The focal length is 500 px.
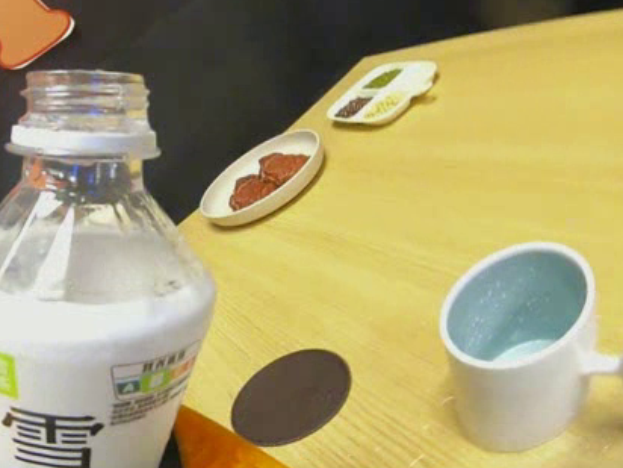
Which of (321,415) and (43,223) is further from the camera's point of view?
(321,415)

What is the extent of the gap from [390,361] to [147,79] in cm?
65.0

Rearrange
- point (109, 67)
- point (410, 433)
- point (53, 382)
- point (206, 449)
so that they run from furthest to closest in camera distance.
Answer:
1. point (109, 67)
2. point (410, 433)
3. point (206, 449)
4. point (53, 382)

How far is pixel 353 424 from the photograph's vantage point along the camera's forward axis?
0.347 meters

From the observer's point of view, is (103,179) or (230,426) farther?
(230,426)

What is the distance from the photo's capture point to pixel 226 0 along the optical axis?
829mm

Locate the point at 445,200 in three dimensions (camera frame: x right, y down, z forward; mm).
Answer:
(145, -35, 512)

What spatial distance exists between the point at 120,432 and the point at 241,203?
599mm

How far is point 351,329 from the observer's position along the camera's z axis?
0.430 m

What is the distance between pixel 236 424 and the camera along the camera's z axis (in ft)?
1.255

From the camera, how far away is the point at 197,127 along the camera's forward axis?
0.823 meters

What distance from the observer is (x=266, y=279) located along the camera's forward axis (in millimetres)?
536

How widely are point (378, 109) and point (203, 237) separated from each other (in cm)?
33.9

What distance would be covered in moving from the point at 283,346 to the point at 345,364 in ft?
0.241

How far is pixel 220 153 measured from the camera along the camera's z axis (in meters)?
0.852

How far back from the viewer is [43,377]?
0.248 ft

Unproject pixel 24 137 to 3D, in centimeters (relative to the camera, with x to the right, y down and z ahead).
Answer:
(-5.3, -2.1, 8.0)

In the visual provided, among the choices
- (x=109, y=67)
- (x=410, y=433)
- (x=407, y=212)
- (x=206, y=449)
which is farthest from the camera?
(x=109, y=67)

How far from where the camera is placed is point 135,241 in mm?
90

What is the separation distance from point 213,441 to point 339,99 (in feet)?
2.529

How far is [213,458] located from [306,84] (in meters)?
0.911

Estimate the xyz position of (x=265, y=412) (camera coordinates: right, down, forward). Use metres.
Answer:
(-0.025, 0.164, 0.384)

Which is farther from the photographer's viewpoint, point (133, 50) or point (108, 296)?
point (133, 50)
